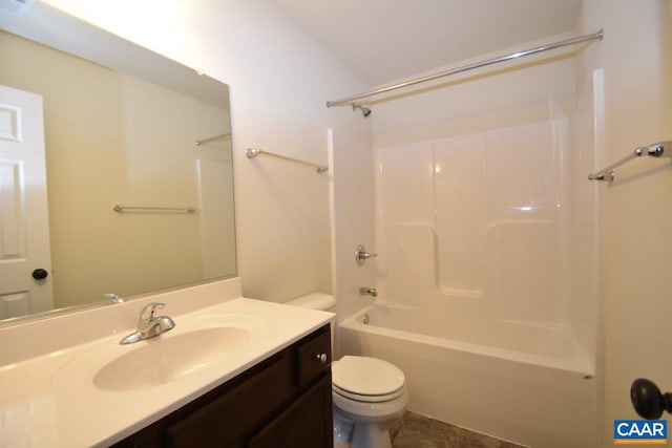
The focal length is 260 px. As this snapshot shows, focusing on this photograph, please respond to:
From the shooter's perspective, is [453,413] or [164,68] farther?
[453,413]

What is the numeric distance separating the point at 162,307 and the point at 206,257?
0.31 metres

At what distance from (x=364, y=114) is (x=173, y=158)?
5.62ft

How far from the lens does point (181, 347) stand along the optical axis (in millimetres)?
860

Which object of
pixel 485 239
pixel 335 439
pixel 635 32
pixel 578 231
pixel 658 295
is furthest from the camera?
pixel 485 239

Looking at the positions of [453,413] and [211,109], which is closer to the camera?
[211,109]

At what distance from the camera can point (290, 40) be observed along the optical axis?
1585 mm

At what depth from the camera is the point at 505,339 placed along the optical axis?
1966 millimetres

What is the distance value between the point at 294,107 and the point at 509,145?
161 cm

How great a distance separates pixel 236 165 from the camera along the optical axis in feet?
4.17

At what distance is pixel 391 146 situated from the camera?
2.41 metres

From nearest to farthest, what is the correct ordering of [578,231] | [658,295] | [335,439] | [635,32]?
[658,295] < [635,32] < [335,439] < [578,231]

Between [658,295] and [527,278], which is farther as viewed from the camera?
[527,278]

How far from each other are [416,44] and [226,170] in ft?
5.32

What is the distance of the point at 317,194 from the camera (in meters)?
1.79

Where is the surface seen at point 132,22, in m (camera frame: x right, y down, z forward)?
(-0.72, -0.72, 0.93)

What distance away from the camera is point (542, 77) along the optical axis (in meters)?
1.86

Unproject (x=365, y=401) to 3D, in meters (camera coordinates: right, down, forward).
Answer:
(0.13, 0.80, 1.18)

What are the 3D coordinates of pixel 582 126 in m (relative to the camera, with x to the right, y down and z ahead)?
(1.43, -0.57, 1.52)

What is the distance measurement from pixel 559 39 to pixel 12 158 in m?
2.85

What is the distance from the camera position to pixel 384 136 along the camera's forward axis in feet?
8.00

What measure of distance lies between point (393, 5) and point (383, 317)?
7.27ft

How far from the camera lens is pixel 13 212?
72 cm
